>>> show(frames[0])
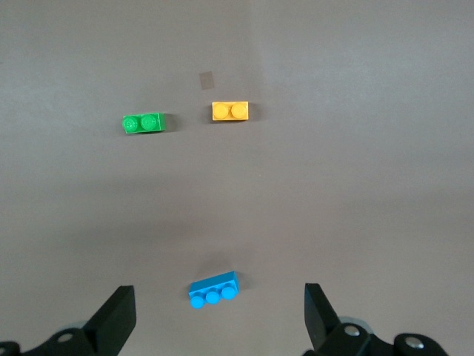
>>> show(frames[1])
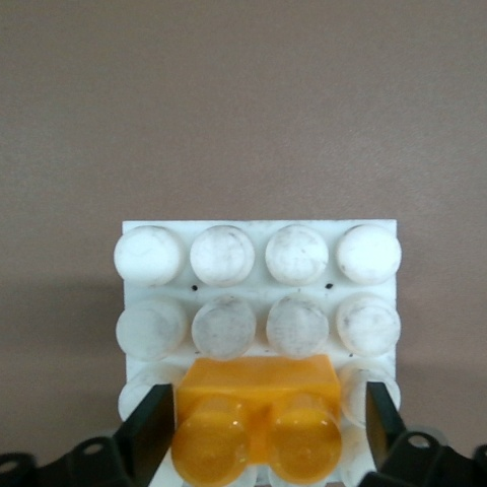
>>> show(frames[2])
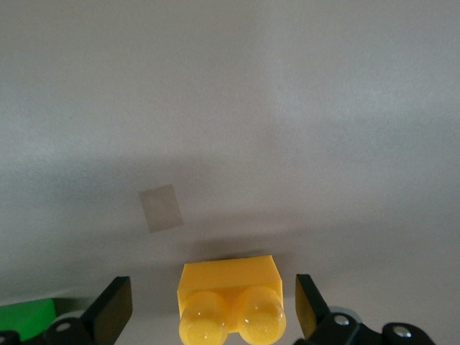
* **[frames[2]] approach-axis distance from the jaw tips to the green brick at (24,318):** 0.6cm.
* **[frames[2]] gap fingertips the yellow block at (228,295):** 1.2cm.
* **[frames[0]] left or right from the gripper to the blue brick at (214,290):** Left.
